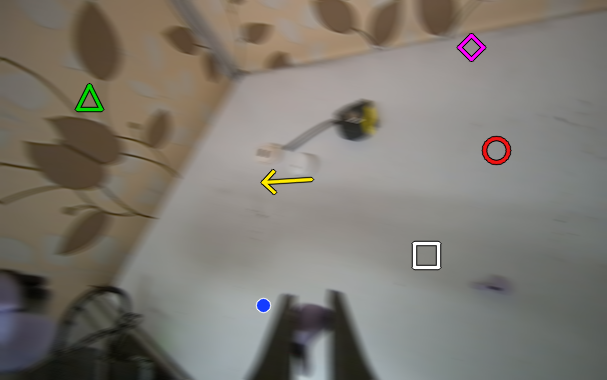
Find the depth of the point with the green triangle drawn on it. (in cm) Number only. 49.0
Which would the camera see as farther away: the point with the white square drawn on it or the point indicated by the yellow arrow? point indicated by the yellow arrow
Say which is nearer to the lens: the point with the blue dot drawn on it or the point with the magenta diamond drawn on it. point with the blue dot drawn on it
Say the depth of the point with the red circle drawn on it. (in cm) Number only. 31.4
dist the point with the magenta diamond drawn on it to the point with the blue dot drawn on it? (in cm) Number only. 59.3
